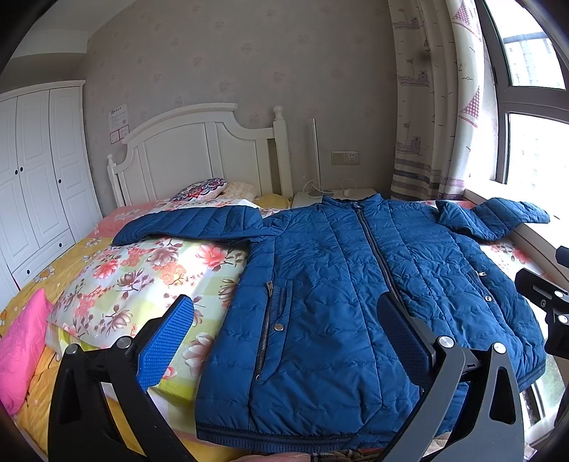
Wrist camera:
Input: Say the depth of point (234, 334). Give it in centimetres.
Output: 26.9 cm.
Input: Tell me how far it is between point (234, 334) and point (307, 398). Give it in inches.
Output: 5.2 in.
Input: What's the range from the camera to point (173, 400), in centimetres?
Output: 19.1 cm.
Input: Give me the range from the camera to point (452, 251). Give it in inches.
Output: 14.1 in.
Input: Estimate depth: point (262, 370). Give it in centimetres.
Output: 21.9 cm.
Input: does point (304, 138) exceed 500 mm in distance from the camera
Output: Yes.
